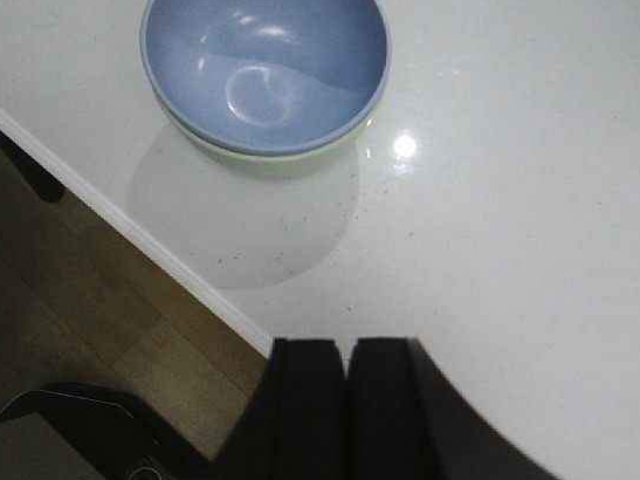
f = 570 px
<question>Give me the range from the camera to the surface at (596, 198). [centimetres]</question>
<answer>36.5 centimetres</answer>
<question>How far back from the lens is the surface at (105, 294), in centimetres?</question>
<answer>109.0 centimetres</answer>
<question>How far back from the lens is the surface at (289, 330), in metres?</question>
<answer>0.326 metres</answer>
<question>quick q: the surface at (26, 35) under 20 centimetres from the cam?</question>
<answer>No</answer>
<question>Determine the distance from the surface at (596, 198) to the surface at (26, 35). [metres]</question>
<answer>0.395 metres</answer>
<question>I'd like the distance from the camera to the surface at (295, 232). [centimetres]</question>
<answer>34.9 centimetres</answer>
